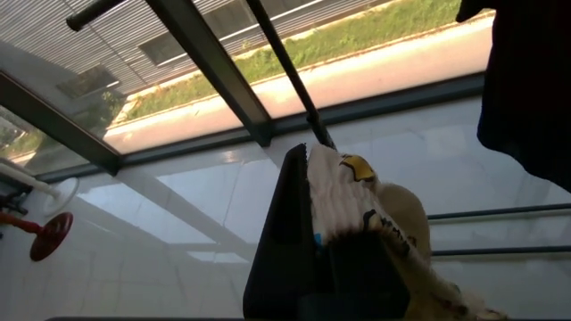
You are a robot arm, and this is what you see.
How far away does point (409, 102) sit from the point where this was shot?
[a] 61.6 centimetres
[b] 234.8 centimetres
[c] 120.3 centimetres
[c]
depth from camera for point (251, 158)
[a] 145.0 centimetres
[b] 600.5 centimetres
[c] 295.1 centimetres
[a]
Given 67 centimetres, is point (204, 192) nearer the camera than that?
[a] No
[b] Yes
[a]
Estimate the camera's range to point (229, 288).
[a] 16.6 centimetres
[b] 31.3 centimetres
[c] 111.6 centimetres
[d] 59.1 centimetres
[c]
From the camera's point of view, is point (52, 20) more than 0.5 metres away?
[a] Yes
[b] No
[a]
